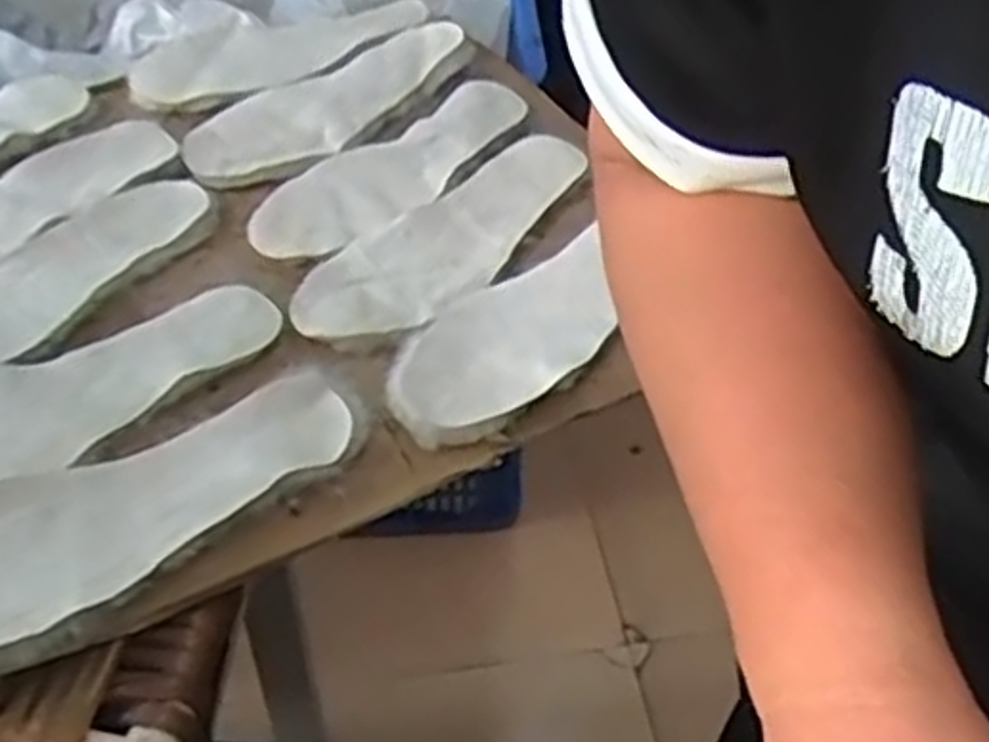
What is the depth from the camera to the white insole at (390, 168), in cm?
81.8
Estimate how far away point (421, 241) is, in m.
0.753
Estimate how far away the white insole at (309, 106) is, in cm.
87.8
